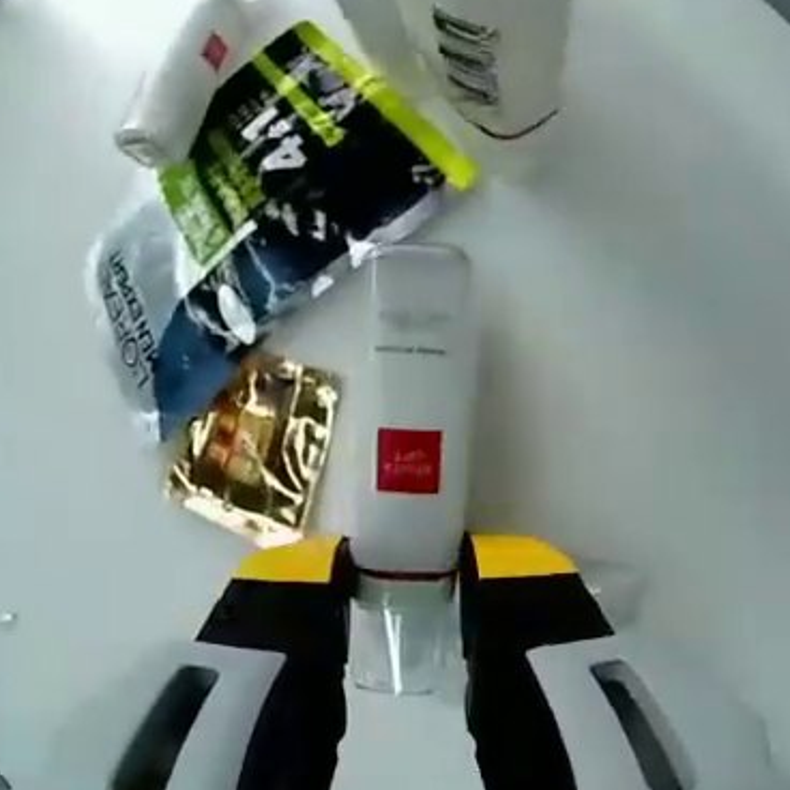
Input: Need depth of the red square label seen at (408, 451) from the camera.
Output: 0.105 meters
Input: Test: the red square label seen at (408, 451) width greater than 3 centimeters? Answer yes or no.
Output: no
